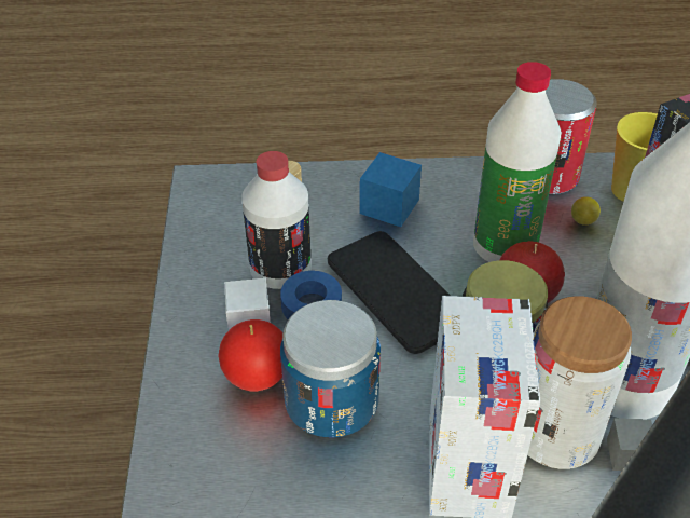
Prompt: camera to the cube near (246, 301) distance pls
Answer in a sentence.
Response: The cube near (246, 301) sits 85.0 centimeters from the camera.

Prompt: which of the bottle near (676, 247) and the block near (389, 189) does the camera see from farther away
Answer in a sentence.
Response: Comparing the block near (389, 189) and the bottle near (676, 247), the more distant object is the block.

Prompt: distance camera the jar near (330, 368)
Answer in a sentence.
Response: The jar near (330, 368) lies at roughly 72.3 centimeters from the camera.

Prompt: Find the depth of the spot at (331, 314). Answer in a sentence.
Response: The photo places the spot at (331, 314) at a depth of 76.4 centimeters.

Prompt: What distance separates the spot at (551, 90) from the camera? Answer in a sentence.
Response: Measured from the camera, the spot at (551, 90) is 97.2 centimeters away.

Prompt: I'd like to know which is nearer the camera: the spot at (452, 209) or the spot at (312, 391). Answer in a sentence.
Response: Between the spot at (452, 209) and the spot at (312, 391), the lens is nearest to the spot at (312, 391).

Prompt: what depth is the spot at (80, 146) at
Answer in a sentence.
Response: The range from the camera to the spot at (80, 146) is 206.6 centimeters.

